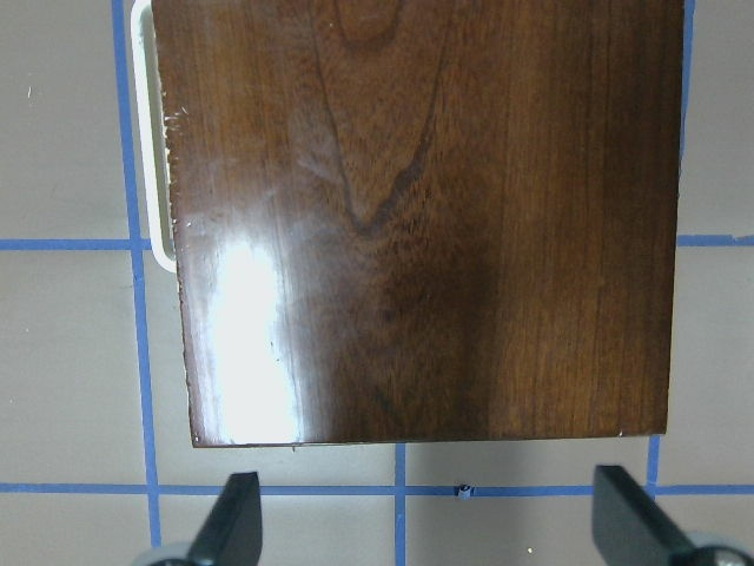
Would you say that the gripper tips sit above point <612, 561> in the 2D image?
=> Yes.
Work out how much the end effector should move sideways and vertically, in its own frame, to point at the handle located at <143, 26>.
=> 5.9 in to the left, 7.4 in up.
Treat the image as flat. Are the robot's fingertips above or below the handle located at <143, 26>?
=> Below.
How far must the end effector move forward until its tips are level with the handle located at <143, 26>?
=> Approximately 7.0 in.
